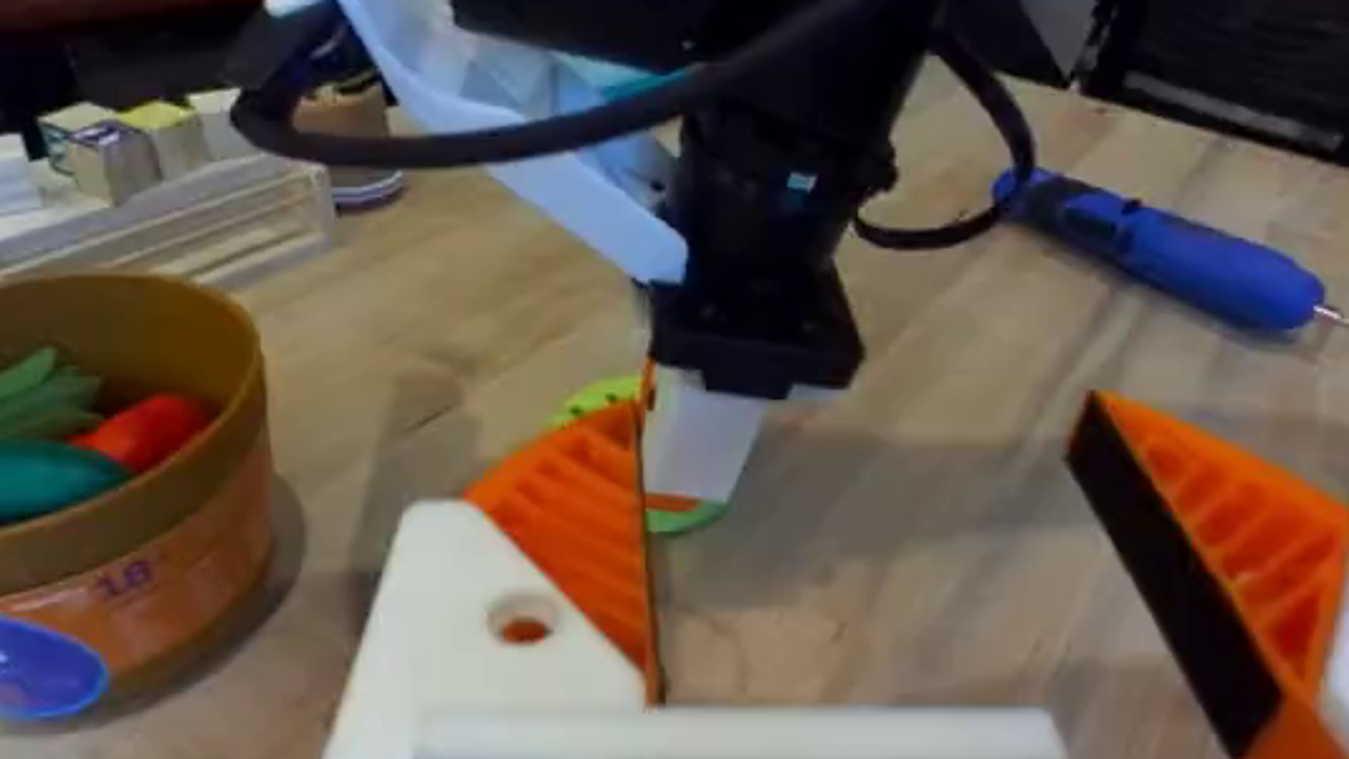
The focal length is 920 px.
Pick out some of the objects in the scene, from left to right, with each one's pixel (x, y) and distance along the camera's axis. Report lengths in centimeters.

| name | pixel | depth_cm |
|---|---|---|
| wooden block | [54, 127] | 47.9 |
| wooden block | [112, 160] | 46.9 |
| red toy vegetable | [150, 431] | 32.7 |
| wooden block | [175, 132] | 49.8 |
| wooden block | [223, 142] | 51.8 |
| green round object | [603, 393] | 43.2 |

